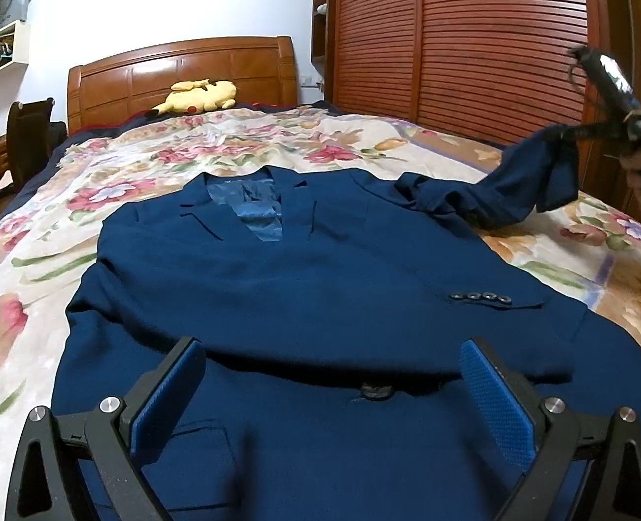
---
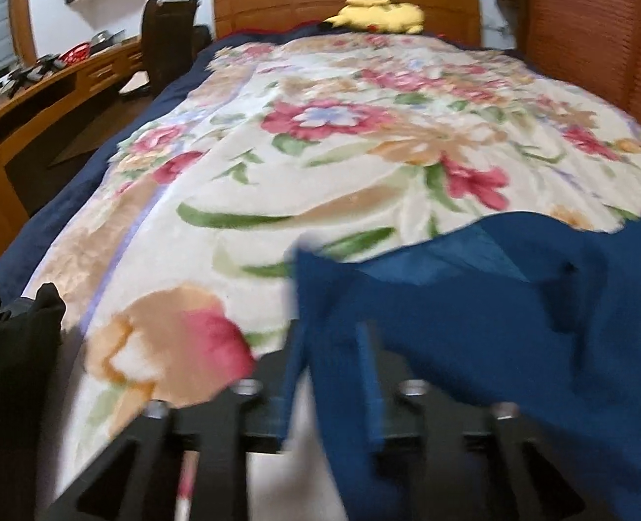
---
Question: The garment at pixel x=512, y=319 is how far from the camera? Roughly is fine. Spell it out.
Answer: fifteen centimetres

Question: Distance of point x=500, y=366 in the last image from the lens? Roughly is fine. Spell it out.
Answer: thirteen centimetres

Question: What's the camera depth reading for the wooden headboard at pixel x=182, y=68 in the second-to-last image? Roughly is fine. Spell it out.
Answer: one hundred thirty-five centimetres

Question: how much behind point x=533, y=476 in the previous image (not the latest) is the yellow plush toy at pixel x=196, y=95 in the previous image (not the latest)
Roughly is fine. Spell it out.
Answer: one hundred twenty-seven centimetres

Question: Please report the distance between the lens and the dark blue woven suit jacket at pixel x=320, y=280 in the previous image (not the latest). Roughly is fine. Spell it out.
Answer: twenty-five centimetres

